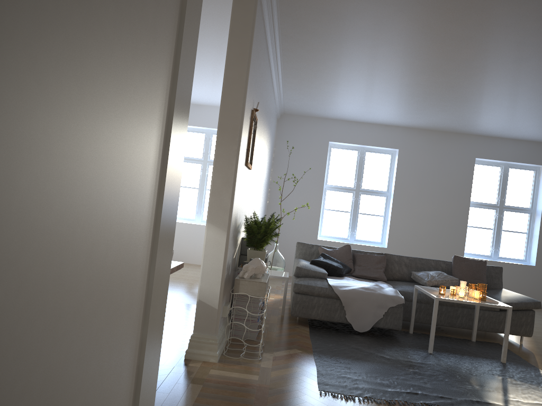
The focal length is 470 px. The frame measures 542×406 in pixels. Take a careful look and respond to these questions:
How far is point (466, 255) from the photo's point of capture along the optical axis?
822 centimetres

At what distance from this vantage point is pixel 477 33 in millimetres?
3953

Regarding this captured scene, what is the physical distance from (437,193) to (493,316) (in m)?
3.44

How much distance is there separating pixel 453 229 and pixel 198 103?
16.1 ft

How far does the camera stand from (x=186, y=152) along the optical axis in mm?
8487

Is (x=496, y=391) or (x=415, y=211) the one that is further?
(x=415, y=211)

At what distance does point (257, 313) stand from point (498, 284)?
11.1ft

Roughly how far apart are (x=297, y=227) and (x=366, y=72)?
3.42m

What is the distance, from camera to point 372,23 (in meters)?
4.00

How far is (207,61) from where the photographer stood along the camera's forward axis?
18.5 ft

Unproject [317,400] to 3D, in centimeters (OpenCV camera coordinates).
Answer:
(28, 114, 281)

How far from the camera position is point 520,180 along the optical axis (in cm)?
823

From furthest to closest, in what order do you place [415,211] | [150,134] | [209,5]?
[415,211]
[209,5]
[150,134]

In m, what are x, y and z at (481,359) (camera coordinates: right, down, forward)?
(1.86, 1.32, 4.15)

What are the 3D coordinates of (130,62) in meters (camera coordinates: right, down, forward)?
(-0.23, -0.25, 0.78)

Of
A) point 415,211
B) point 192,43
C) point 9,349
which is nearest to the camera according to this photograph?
point 9,349

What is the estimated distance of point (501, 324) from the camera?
4.94 metres

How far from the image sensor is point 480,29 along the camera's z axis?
3.87m

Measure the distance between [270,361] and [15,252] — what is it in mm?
3114

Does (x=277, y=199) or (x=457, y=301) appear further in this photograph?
(x=277, y=199)

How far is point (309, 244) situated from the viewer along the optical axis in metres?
5.89

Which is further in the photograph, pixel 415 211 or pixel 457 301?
pixel 415 211

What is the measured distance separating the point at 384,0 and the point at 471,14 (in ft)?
2.29
